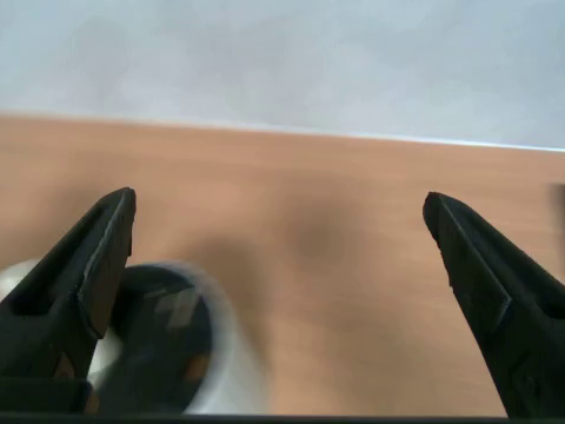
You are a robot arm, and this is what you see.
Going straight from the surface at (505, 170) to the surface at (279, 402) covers 18.7 inches.
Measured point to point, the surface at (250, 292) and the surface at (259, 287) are 0.6 inches apart.
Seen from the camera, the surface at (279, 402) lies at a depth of 17.6 inches.
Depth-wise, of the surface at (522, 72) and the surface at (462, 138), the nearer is the surface at (522, 72).
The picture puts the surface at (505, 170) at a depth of 24.1 inches.
